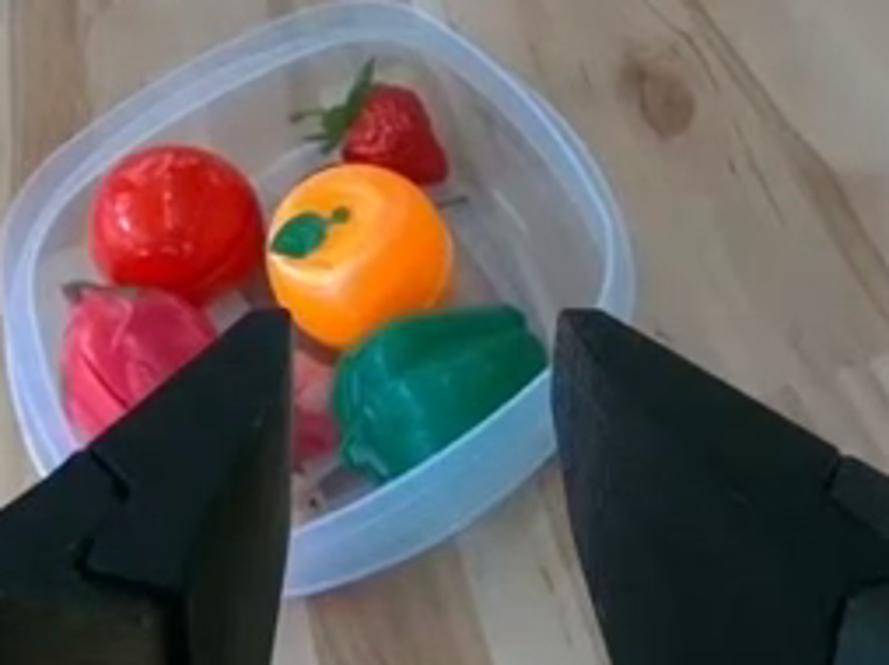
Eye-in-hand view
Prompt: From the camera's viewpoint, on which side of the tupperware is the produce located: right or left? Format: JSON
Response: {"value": "left"}

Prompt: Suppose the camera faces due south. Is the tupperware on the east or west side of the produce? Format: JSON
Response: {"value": "west"}

